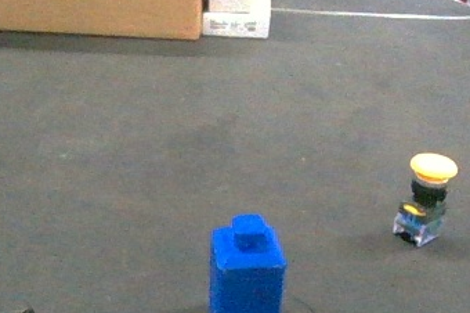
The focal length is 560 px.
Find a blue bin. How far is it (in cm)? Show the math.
Location: (248, 272)
Endpoints: (210, 279), (282, 279)
Size in pixels = 282 - 210 = 72 px
Real size ≈ 4.8 cm
Depth = focal length * real size / size in pixels = 560 * 4.8 / 72 = 37.3 cm
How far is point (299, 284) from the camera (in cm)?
46.5
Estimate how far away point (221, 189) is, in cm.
60.7
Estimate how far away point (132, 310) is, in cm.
43.3
